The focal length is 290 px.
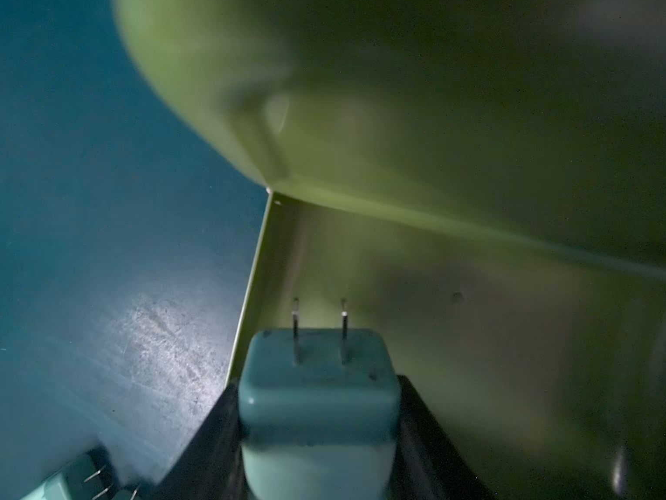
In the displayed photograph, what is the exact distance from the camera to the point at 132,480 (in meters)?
0.213

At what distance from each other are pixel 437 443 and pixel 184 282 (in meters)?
0.208

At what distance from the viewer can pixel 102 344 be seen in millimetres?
217

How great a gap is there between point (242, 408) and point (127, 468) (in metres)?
0.220

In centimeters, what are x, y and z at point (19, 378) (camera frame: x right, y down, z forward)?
(-24.8, 9.4, 21.2)

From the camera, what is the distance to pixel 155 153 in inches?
9.05

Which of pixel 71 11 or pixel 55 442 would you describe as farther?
pixel 71 11

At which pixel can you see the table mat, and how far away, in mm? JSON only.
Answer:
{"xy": [69, 255], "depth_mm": 220}

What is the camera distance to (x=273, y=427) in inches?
3.00

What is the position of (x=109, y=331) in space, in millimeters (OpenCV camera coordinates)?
(-177, 60, 217)

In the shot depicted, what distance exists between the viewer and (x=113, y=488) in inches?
8.31

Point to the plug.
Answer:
(319,392)

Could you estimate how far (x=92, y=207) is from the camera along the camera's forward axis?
224mm

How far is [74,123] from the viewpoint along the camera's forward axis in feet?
0.751

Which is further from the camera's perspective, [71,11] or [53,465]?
[71,11]

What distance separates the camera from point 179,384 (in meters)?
0.218

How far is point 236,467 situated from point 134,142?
9.85 inches

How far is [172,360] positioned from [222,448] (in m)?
0.185
